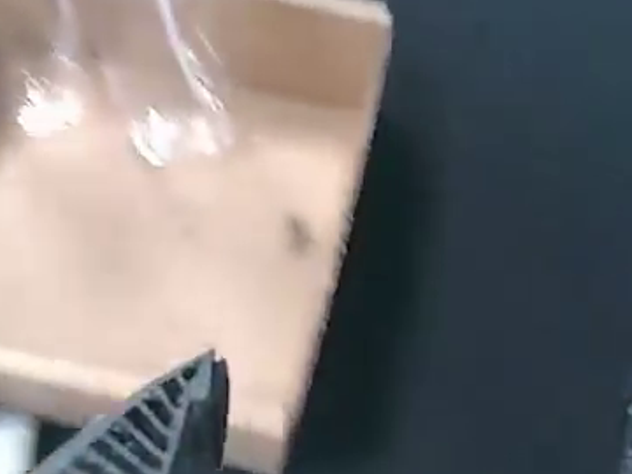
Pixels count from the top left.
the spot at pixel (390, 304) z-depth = 26.1 cm
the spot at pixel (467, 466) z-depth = 24.1 cm
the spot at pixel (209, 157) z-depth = 27.8 cm
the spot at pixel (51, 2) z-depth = 29.6 cm
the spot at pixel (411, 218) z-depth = 27.3 cm
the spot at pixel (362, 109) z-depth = 28.7 cm
